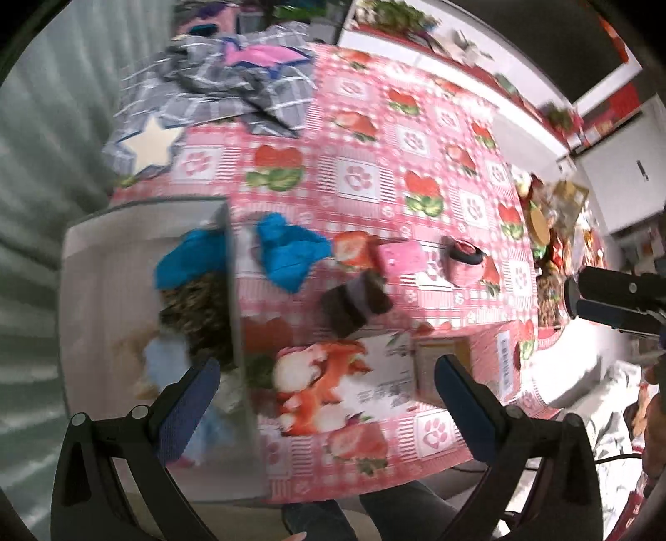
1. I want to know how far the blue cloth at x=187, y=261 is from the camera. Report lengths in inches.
9.3in
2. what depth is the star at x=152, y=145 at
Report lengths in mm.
277mm
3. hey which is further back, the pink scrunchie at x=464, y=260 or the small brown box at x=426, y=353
The pink scrunchie
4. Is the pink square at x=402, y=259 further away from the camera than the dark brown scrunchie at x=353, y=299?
Yes
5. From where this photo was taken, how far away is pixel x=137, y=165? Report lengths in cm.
27.8cm
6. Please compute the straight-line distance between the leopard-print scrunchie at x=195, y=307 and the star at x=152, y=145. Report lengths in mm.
272mm
